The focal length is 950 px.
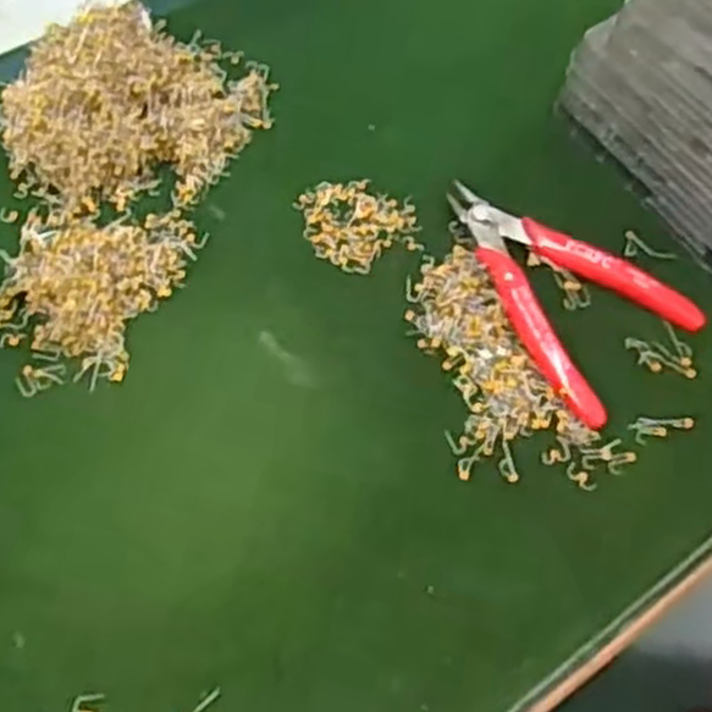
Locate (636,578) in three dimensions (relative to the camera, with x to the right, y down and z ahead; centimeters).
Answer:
(10.9, 8.3, 39.6)

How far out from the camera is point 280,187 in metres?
0.461

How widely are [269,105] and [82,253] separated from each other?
129 mm

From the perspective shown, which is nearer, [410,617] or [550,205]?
[410,617]

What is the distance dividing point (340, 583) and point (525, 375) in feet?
0.390

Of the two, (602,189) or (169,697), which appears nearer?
(169,697)

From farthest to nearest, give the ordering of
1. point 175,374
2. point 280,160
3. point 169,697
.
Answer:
1. point 280,160
2. point 175,374
3. point 169,697

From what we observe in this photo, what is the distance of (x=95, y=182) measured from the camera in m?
0.440

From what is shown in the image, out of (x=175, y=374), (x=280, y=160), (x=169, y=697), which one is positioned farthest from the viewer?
(x=280, y=160)

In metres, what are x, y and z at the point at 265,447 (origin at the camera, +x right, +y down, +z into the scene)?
(-0.039, 0.036, 0.413)

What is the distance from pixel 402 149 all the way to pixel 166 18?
15.3 cm

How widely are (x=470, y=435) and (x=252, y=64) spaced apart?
0.745 ft

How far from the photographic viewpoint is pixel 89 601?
1.252 feet

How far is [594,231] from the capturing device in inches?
18.33

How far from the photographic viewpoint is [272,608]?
38.4 cm

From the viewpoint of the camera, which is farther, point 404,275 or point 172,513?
point 404,275

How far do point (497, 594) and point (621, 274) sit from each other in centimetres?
15.4

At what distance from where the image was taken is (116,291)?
421 mm

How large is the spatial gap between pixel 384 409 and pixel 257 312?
0.240ft

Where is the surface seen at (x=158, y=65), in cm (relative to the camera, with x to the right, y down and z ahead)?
(-10.1, -14.7, 46.2)

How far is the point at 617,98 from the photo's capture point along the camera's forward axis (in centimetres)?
44.8

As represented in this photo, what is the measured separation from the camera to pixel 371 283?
1.458 feet

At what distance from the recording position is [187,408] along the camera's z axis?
1.371 feet
